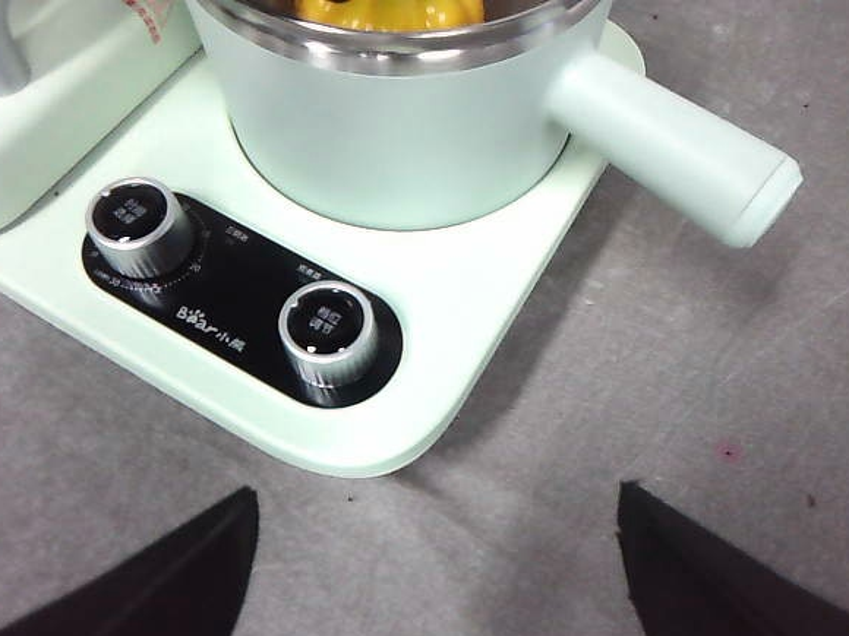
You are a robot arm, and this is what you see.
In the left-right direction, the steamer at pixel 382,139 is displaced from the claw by 19 millimetres left.
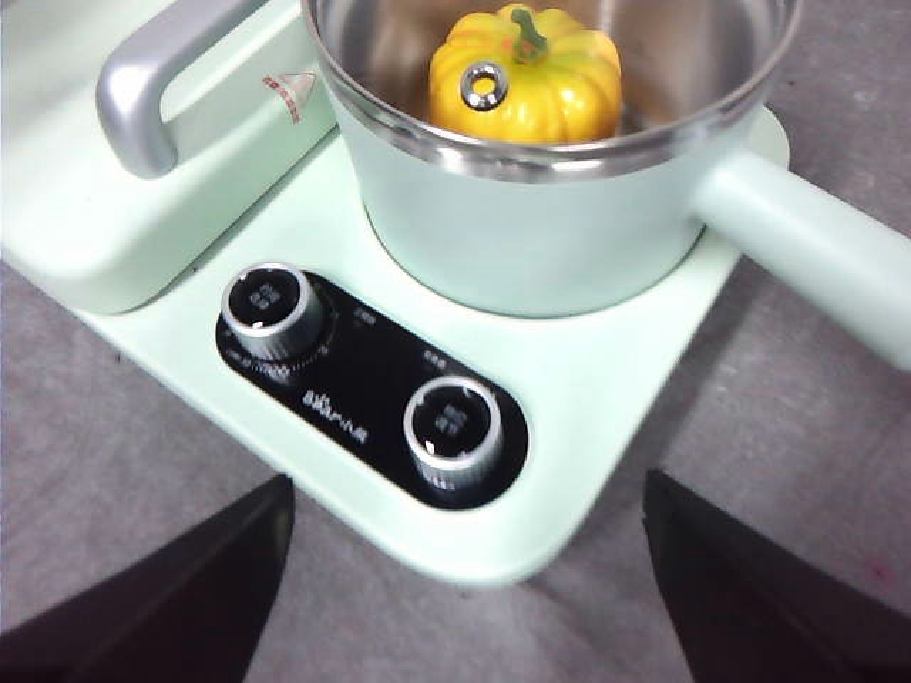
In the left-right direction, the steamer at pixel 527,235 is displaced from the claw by 19 millimetres right.
